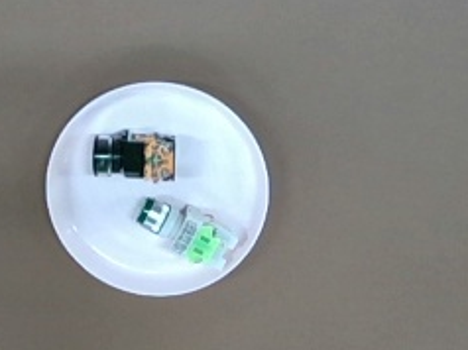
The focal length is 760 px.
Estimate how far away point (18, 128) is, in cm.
64.0
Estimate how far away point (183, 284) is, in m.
0.647
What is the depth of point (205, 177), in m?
0.631
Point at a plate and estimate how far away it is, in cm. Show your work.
Location: (221, 164)
Edge pixels: (48, 189), (268, 189)
Apparent span = 268 - 48 = 220 px
True span: about 18.2 cm
Distance from the camera = focal length * true span / apparent span = 760 * 18.2 / 220 = 62.9 cm
